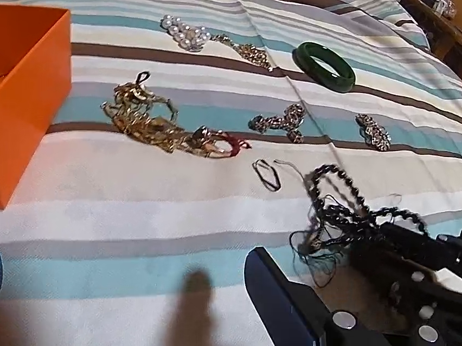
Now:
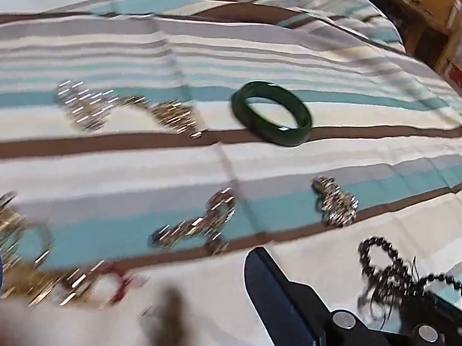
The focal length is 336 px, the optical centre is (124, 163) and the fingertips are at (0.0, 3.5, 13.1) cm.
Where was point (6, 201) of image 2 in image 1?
[139, 81]
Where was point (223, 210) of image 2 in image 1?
[296, 117]
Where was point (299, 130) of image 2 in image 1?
[346, 80]
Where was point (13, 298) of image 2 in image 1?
[154, 143]
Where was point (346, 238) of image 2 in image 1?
[383, 158]
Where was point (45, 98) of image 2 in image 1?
[152, 25]
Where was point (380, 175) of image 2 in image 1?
[406, 127]
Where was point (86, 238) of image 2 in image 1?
[201, 114]
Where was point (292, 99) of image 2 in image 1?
[339, 61]
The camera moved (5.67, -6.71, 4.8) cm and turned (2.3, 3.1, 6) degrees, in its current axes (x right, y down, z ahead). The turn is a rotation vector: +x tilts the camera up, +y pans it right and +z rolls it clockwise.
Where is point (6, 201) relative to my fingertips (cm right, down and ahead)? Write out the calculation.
Match in image 1: (139, 81)
Lens distortion: small
Corrected for the turn = (139, 81) rotated by (-2.3, -3.1, -6) degrees = (113, 95)
Parallax in x = 113 - 6 = 107 px
Pixels from centre = 113 - 124 = -11 px
Depth = (focal length * move right - pixels from centre * move ahead) / parallax = (336 * 5.67 - (-11) * 4.8) / 107 = (1905.12 - (-52.8)) / 107 = 1957.92 / 107 = 18.3 cm
Right of the camera ≈ -6.8 cm
Down from the camera ≈ 2.2 cm
Offset = (right, down, depth) - fingertips = (-6.8, 2.2, 18.3) - (0.0, 3.5, 13.1) = (-6.8, -1.3, 5.2) cm
Would closing now pinch that exact spot? no
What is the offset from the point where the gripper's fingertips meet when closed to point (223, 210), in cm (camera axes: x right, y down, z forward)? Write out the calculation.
Match in image 1: (296, 117)
Lens distortion: too large to triangulate
Estimated depth ≈ 19.1 cm
Right of the camera ≈ 5.9 cm
Down from the camera ≈ 2.8 cm
Offset = (right, down, depth) - fingertips = (5.9, 2.8, 19.1) - (0.0, 3.5, 13.1) = (5.9, -0.7, 6.0) cm
Would closing now pinch that exact spot? no
